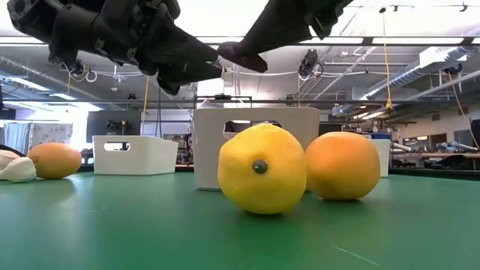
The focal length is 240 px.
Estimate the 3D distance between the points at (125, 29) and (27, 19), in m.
0.186
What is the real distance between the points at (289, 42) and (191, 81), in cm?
14.7
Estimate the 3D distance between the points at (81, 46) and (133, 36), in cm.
12.2
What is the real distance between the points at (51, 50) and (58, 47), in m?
0.009
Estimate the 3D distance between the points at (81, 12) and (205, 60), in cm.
16.5
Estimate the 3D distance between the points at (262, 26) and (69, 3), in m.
0.256
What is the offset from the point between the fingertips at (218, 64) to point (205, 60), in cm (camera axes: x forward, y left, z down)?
-2.4, 1.4, 0.2
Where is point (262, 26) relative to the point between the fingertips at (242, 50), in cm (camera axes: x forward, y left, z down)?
-2.7, -1.9, -1.5
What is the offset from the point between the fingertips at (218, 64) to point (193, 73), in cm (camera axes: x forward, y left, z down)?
2.7, 3.8, 0.4
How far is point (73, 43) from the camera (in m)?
0.310
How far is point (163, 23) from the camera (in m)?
0.272
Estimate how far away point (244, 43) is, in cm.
26.1
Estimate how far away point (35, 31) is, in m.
0.314
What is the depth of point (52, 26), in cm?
32.2
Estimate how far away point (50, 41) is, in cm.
31.2
